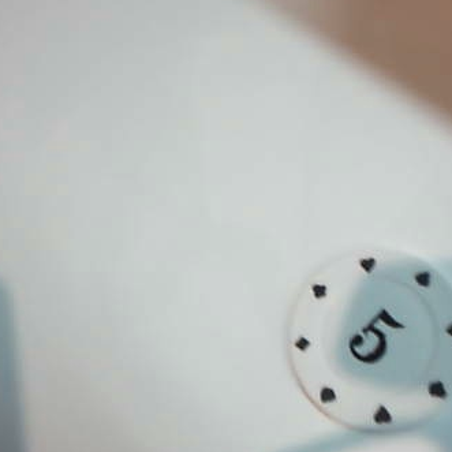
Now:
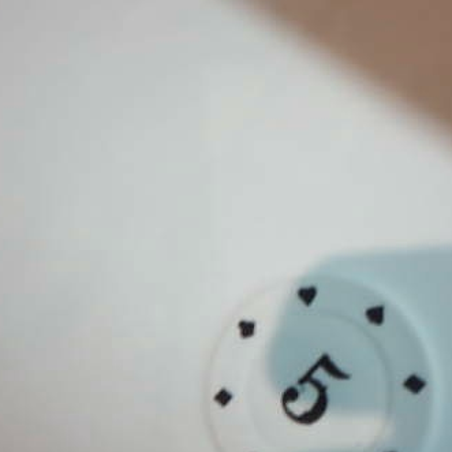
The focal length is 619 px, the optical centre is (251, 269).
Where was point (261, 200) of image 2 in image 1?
[329, 190]
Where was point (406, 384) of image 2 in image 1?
[448, 331]
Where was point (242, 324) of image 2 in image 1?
[316, 287]
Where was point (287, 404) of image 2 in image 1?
[354, 348]
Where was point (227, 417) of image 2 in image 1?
[305, 359]
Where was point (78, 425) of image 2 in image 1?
[182, 369]
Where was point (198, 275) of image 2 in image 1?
[278, 250]
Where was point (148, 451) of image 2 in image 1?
[241, 387]
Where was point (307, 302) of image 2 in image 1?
[368, 270]
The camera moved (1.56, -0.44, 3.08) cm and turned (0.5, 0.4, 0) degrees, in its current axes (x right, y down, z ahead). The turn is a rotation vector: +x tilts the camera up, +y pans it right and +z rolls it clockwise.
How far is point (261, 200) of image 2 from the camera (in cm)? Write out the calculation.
Same point in image 1: (329, 190)
Lens distortion: small
With the camera's turn undone = (329, 190) rotated by (-0.5, -0.4, 0) degrees = (325, 196)
Parallax in x = 325 - 261 = 64 px
Pixels from centre = 325 - 251 = 74 px
Depth = (focal length * move right - pixels from centre * move ahead) / parallax = (619 * 1.56 - 74 * 3.08) / 64 = (965.64 - 227.92) / 64 = 737.72 / 64 = 11.5 cm
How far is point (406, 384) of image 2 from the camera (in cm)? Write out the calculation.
Same point in image 1: (448, 331)
Lens distortion: small
With the camera's turn undone = (448, 331) rotated by (-0.5, -0.4, 0) degrees = (443, 336)
Parallax in y = 336 - 384 = -48 px
Pixels from centre = 336 - 269 = 67 px
Depth = (focal length * move down - pixels from centre * move ahead) / parallax = (619 * (-0.44) - 67 * 3.08) / (-48) = (-272.36 - 206.36) / (-48) = -478.72 / (-48) = 10.0 cm
